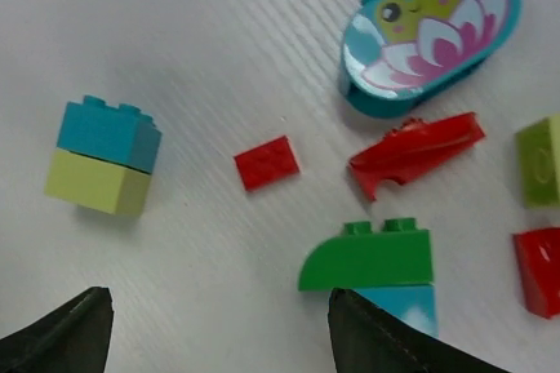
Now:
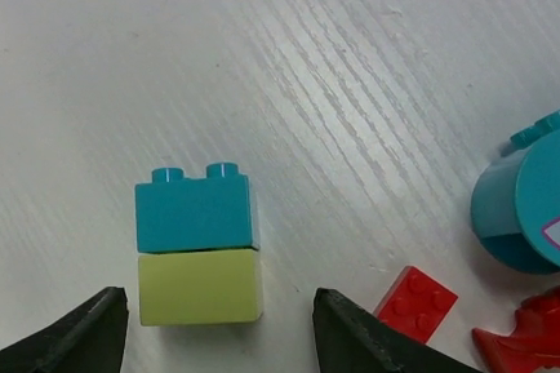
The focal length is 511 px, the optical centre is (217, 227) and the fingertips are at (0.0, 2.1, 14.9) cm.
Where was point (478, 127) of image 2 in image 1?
[339, 16]
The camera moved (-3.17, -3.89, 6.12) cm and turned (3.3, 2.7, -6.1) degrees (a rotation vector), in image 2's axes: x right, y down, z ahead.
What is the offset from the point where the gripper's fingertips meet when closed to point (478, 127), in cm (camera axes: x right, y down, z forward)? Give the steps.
Match in image 1: (339, 16)
Lens distortion: small
Without the rotation = (339, 16) rotated by (-3.3, -2.7, 6.1) degrees = (331, 64)
Shift in x = 331 - 478 = -147 px
Pixels from centre = 331 - 217 = 114 px
Depth = (focal length * move right - pixels from centre * move ahead) / shift = (511 * (-3.17) - 114 * 6.12) / (-147) = (-1619.87 - 697.68) / (-147) = -2317.55 / (-147) = 15.8 cm
Right of the camera = (x - centre x) * depth / focal length = (478 - 217) * 15.8 / 511 = 8.1 cm
Down from the camera = (y - centre y) * depth / focal length = (127 - 227) * 15.8 / 511 = -3.1 cm
Offset = (right, down, depth) - fingertips = (8.1, -3.1, 15.8) - (0.0, 2.1, 14.9) = (8.1, -5.2, 0.9) cm
Between the fingers? no
